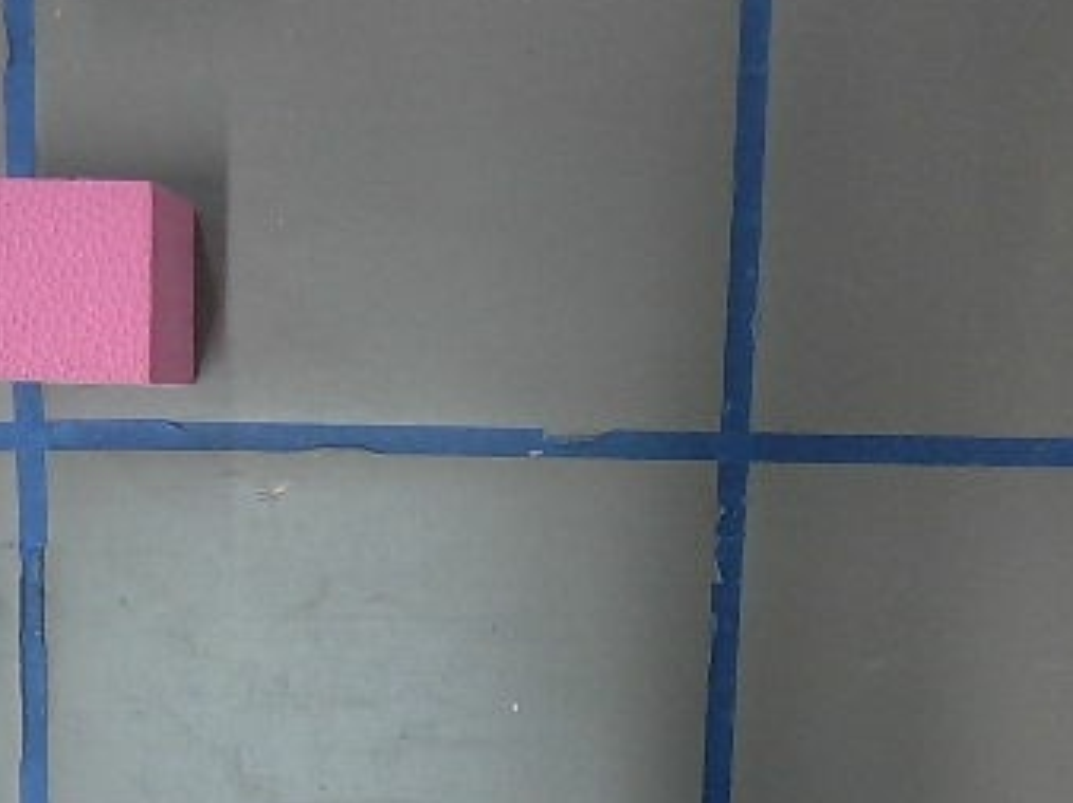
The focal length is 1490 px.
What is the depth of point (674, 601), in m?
0.506
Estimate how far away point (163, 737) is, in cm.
52.2
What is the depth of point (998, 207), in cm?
48.1
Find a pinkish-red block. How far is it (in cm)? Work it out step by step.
Pixel: (71, 268)
Opposite edges: (74, 182), (74, 382)
Apparent span = 382 − 182 = 200 px
Real span ≈ 5.9 cm
Depth = focal length × real span / apparent span = 1490 × 5.9 / 200 = 44.0 cm
